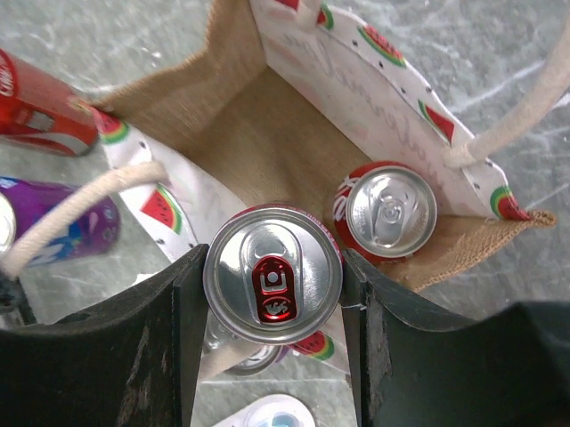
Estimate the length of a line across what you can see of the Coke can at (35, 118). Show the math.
Real span ≈ 5.8 cm
Edge pixels: (22, 144), (56, 79)
Span in the image = √((56 - 22)² + (144 - 79)²) = 73 px
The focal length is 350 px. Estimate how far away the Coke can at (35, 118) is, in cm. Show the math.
Depth = focal length × real span / span in the image = 350 × 5.8 / 73 = 27.8 cm
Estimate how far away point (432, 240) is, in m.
0.214
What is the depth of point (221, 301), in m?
0.128
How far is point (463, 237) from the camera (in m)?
0.194
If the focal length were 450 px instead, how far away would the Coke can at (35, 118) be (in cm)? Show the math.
Depth = focal length × real span / span in the image = 450 × 5.8 / 73 = 35.8 cm
